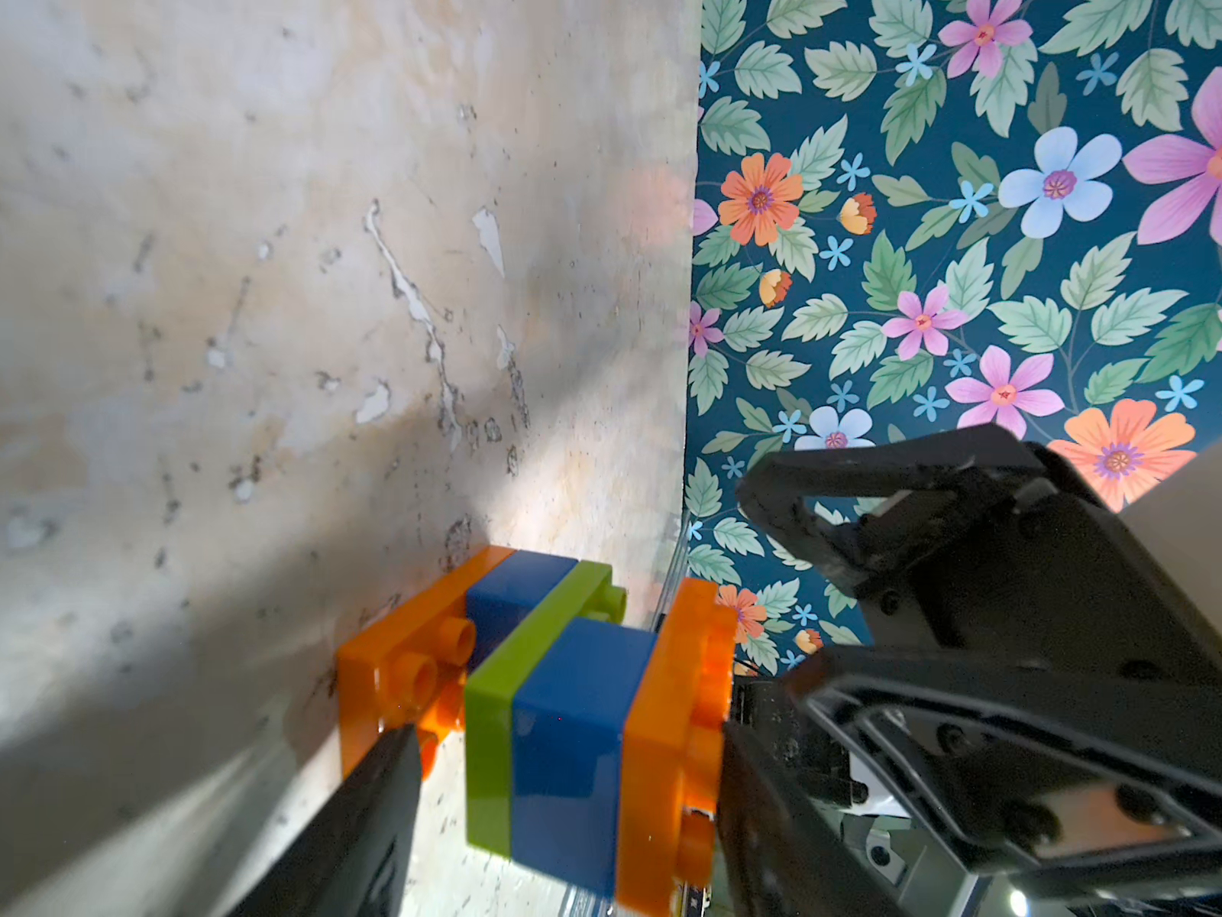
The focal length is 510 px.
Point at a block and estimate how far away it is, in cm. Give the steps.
Pixel: (572, 701)
Edges: (512, 743), (621, 762)
Apparent span = √((621 - 512)² + (762 - 743)²) = 111 px
Real span ≈ 1.8 cm
Depth = focal length × real span / apparent span = 510 × 1.8 / 111 = 8.3 cm
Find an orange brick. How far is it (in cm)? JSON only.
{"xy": [684, 695], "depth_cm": 8.9}
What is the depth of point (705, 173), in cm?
60.9
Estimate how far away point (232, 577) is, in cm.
8.0
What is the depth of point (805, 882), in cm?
6.3
